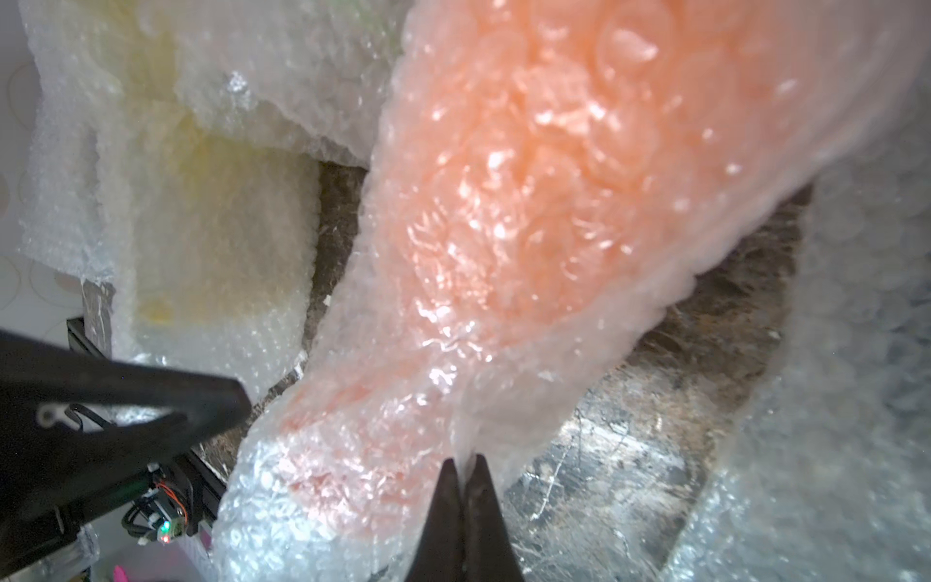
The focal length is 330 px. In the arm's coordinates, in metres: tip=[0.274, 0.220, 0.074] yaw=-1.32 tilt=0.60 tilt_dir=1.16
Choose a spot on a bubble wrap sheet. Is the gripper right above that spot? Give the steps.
Bubble wrap sheet: at (596, 136)
Going straight down, the gripper lands at: (532, 392)
Error right in the image ≈ 0.034 m
Error up in the image ≈ 0.079 m
Image right, in the arm's axes = (cos(yaw), sin(yaw)) = (cos(-1.32), sin(-1.32)) = (0.248, -0.969)
Image up, in the arm's axes = (-sin(yaw), cos(yaw)) = (0.969, 0.248)
Move = error right × image right + error up × image up = 0.034 × (0.248, -0.969) + 0.079 × (0.969, 0.248) = (0.085, -0.013) m
New position = tip + move = (0.274, 0.220) + (0.085, -0.013) = (0.359, 0.207) m
Distance to move = √(0.085² + (-0.013)²) = 0.086 m
Lined up (within 0.02 m)? 0.086 ≥ 0.02, so no
